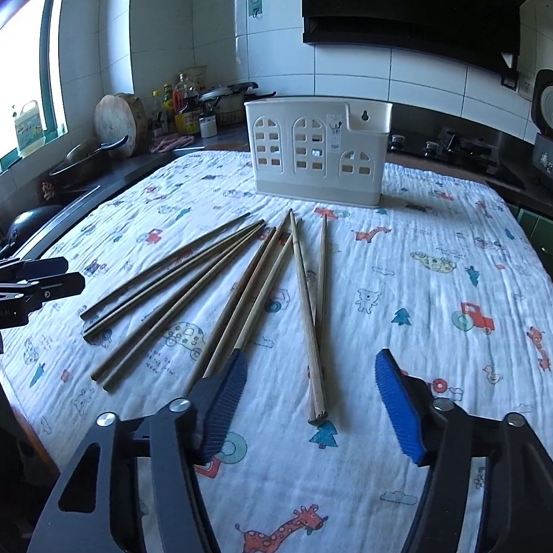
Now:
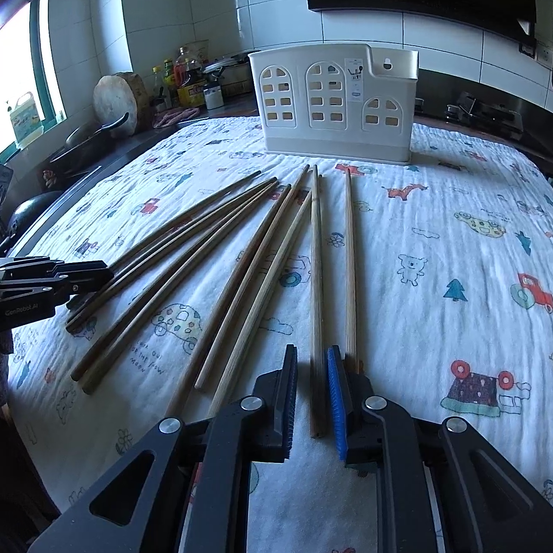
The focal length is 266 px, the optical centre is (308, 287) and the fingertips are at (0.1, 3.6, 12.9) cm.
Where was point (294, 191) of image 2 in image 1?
[278, 233]
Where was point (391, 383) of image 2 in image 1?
[345, 384]
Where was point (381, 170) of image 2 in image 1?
[353, 214]
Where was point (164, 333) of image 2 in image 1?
[174, 344]
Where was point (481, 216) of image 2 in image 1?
[435, 254]
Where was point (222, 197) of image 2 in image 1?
[218, 234]
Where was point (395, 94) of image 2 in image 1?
[368, 147]
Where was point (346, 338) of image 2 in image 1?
[311, 351]
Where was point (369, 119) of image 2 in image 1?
[345, 168]
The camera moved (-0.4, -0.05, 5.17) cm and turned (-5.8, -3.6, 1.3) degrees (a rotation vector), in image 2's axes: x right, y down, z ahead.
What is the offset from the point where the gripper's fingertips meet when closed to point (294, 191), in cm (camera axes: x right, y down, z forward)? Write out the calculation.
In image 1: (278, 233)
Lens distortion: too large to triangulate
Depth by eye ≈ 22.6 cm
Right of the camera ≈ -1.3 cm
Down from the camera ≈ -8.6 cm
From the fingertips = (right, down, depth) - fingertips = (-1.3, -8.6, 22.6) - (0.1, 3.6, 12.9) = (-1.4, -12.2, 9.7) cm
Would the fingertips close on that exact spot? no
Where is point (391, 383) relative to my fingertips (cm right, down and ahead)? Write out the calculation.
In image 1: (345, 384)
Lens distortion: small
Corrected for the turn = (345, 384) rotated by (5.8, 3.6, -1.3) degrees = (363, 354)
Disparity in y = 354 - 383 = -29 px
Pixels from centre = 354 - 287 = 67 px
Depth = (focal length · move down - pixels from centre · move ahead) / disparity = (266 · (-0.05) - 67 · 5.17) / (-29) = (-13.3 - 346.39) / (-29) = -359.69 / (-29) = 12.4 cm
Right of the camera ≈ 4.2 cm
Down from the camera ≈ 4.9 cm
From the fingertips = (right, down, depth) - fingertips = (4.2, 4.9, 12.4) - (0.1, 3.6, 12.9) = (4.1, 1.3, -0.5) cm
Would the fingertips close on that exact spot? maybe
